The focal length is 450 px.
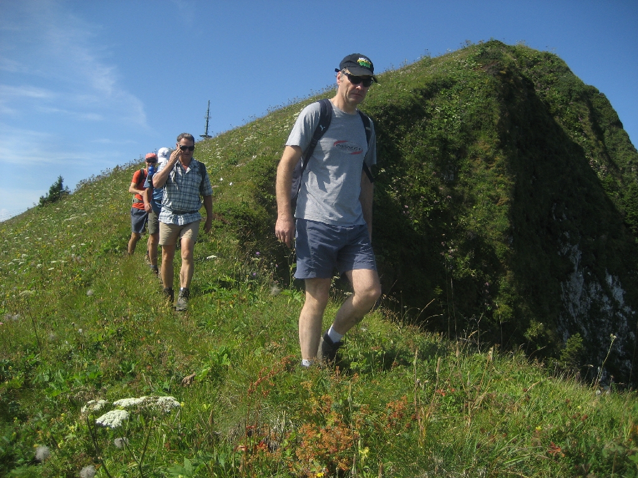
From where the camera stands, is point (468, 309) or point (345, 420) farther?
point (468, 309)

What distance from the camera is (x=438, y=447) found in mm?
2531

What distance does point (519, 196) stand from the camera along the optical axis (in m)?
18.1

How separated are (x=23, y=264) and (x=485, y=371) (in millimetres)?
8472

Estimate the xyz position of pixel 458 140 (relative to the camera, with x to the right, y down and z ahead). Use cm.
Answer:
(569, -399, 1845)

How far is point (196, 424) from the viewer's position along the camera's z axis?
9.98ft

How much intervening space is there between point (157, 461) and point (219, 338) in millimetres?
2061

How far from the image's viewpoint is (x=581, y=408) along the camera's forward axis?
3451 millimetres

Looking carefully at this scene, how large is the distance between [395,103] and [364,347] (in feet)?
49.0

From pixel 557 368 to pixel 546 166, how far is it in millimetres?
12403

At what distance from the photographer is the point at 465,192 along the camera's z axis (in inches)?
669

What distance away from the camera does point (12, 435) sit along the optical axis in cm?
334

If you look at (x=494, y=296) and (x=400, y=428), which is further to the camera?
(x=494, y=296)

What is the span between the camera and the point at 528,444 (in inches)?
106

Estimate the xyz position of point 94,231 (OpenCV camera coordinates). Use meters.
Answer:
(-4.92, -0.16, 9.94)

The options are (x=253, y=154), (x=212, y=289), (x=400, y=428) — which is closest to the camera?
(x=400, y=428)

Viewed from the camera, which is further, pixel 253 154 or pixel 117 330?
pixel 253 154

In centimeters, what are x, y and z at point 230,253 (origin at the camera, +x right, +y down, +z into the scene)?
(-153, 24, 784)

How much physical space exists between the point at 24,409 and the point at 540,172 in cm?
2243

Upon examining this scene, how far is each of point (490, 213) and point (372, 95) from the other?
661 centimetres

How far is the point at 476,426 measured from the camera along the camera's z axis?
2.90 meters

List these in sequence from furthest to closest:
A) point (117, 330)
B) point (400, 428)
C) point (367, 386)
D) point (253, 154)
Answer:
point (253, 154) > point (117, 330) > point (367, 386) > point (400, 428)

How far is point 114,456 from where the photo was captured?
9.78ft
